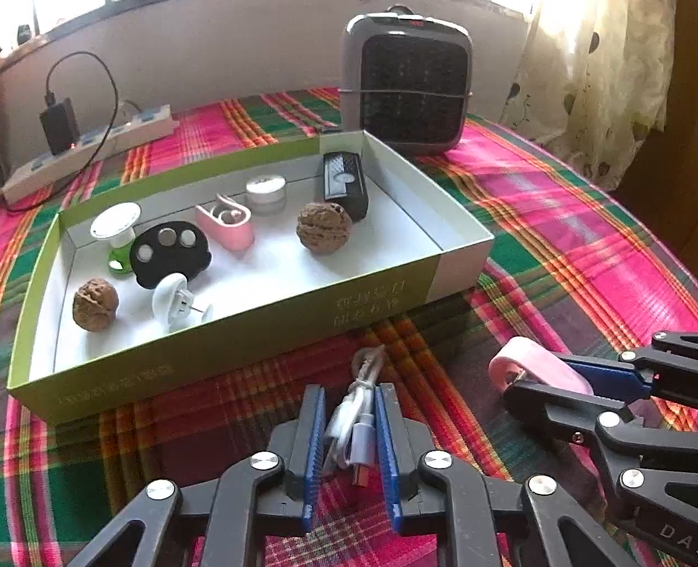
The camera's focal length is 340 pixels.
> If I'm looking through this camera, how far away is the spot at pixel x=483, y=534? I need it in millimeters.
50 millimeters
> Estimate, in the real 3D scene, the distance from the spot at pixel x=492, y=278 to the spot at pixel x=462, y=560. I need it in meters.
0.169 meters
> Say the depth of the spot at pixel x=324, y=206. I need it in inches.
7.2 inches
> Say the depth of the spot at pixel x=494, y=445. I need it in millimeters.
123 millimeters
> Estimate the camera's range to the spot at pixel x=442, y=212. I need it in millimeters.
195 millimeters
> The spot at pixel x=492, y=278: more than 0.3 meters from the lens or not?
no
